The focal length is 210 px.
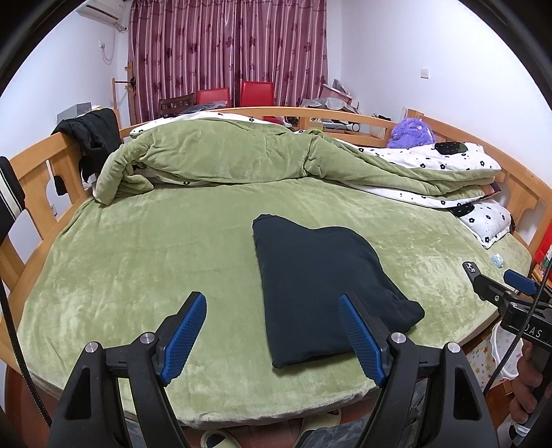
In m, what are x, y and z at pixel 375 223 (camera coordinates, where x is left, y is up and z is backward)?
(-0.314, 0.051, -0.598)

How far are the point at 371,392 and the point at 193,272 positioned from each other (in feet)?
1.407

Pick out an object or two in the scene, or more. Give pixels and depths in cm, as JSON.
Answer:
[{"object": "green bed sheet", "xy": [138, 258], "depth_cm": 45.9}, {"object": "dark navy garment", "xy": [321, 286], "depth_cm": 36.6}]

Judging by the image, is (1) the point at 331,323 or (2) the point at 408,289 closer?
(1) the point at 331,323

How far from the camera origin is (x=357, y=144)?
1.262m

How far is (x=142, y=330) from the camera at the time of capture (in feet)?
1.018

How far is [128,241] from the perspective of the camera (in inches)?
19.98

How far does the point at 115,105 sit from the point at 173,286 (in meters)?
2.285

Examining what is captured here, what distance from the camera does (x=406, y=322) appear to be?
28.9cm

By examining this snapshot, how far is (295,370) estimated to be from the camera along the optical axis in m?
0.283

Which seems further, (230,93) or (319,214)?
(230,93)

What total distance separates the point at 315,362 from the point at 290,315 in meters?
0.090

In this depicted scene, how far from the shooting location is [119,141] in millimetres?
761

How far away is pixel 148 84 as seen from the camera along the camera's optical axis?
1.609m

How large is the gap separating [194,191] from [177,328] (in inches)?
29.30

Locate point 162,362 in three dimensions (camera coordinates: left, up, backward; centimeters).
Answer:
(4.3, -4.8, -6.5)

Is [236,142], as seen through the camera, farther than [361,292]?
Yes

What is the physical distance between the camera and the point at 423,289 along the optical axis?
0.394 meters
